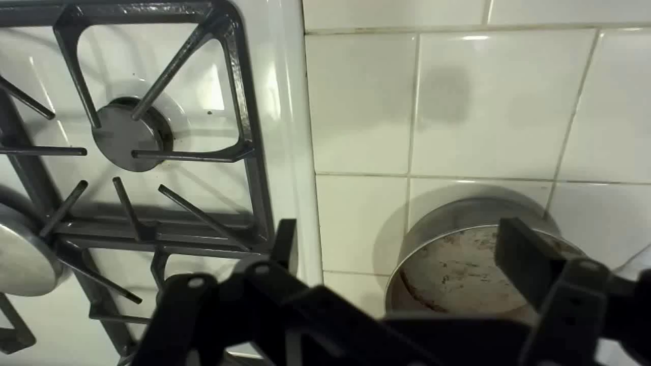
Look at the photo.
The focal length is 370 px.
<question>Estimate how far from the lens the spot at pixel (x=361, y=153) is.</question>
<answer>0.306 metres</answer>
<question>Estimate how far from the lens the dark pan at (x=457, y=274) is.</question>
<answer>0.348 metres</answer>
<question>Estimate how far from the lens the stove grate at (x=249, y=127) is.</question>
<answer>0.301 metres</answer>
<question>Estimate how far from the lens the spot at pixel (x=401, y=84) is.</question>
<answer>0.273 metres</answer>
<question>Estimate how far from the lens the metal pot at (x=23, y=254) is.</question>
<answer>0.394 metres</answer>
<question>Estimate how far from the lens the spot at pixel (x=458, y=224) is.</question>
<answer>0.276 metres</answer>
